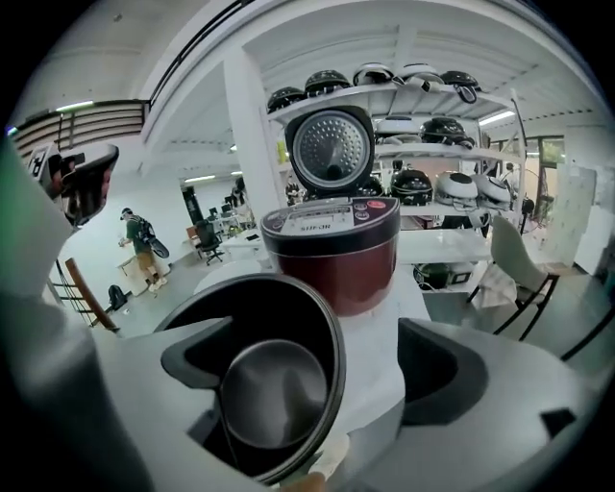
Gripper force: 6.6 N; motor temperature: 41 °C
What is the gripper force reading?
6.6 N

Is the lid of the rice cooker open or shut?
The rice cooker's lid is open.

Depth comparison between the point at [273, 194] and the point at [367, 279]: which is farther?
It would be the point at [273, 194].

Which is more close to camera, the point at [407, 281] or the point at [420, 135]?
That's the point at [407, 281].

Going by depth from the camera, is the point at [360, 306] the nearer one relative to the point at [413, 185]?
Yes

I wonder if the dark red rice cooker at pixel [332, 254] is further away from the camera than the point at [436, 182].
No

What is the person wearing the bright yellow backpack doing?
The backpack is dark, not yellow; they're standing.

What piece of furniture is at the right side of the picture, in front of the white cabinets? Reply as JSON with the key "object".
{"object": "chair"}

